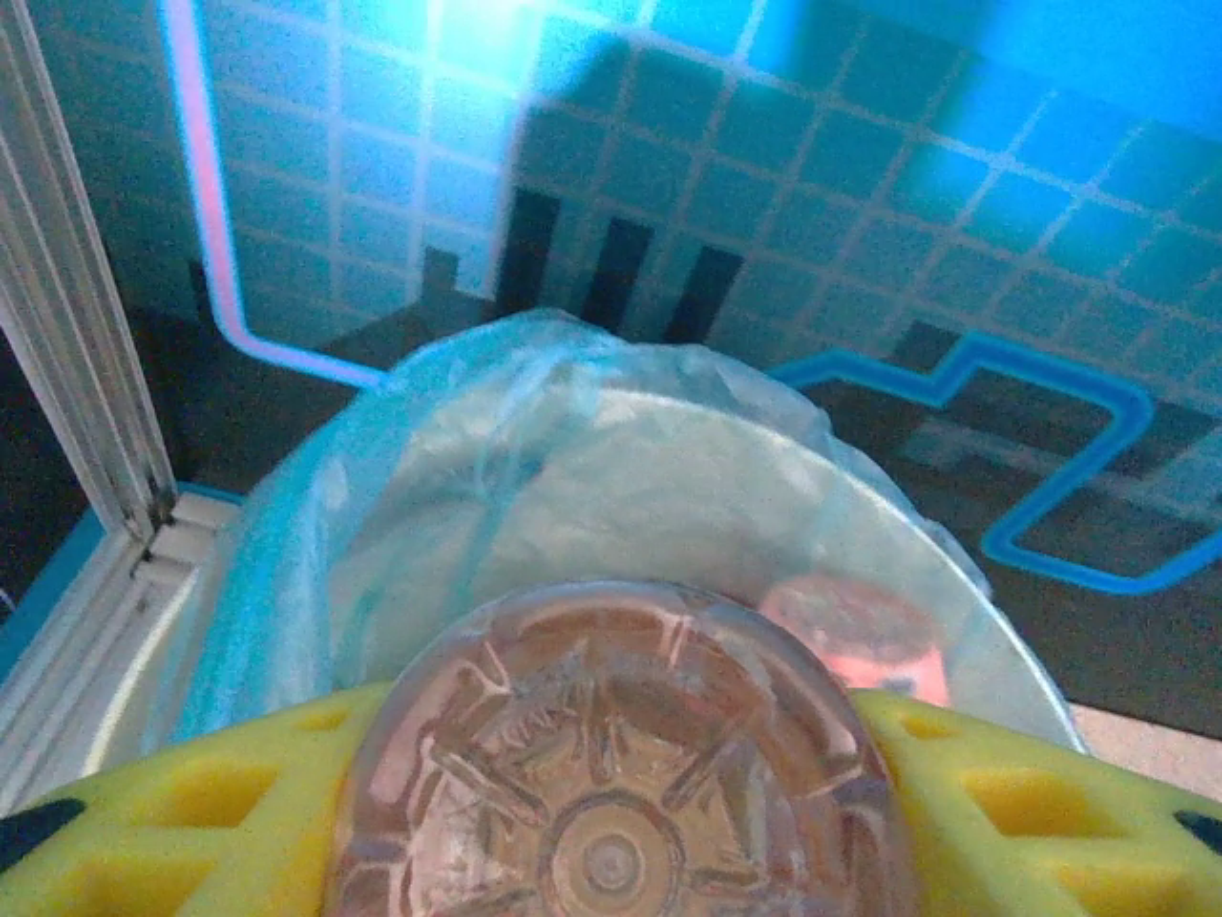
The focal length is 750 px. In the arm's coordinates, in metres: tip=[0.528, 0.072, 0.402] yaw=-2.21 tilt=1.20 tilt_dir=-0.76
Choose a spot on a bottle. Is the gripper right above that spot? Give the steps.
Bottle: at (611, 765)
Spot straight below the gripper: (621, 730)
Offset right in the picture ~ -0.007 m
Offset up in the picture ~ -0.012 m
Picture right, in the arm's axes = (cos(yaw), sin(yaw)) = (cos(-2.21), sin(-2.21)) = (-0.597, -0.803)
Picture up, in the arm's axes = (-sin(yaw), cos(yaw)) = (0.803, -0.597)
Move = offset right * picture right + offset up * picture up = -0.007 * (-0.597, -0.803) + (-0.012) * (0.803, -0.597) = (-0.005, 0.013) m
Goal = tip + move = (0.528, 0.072) + (-0.005, 0.013) = (0.523, 0.085) m
Distance to move = sqrt((-0.005)**2 + 0.013**2) = 0.014 m
Lined up (within 0.02 m)? 0.014 < 0.02, so yes
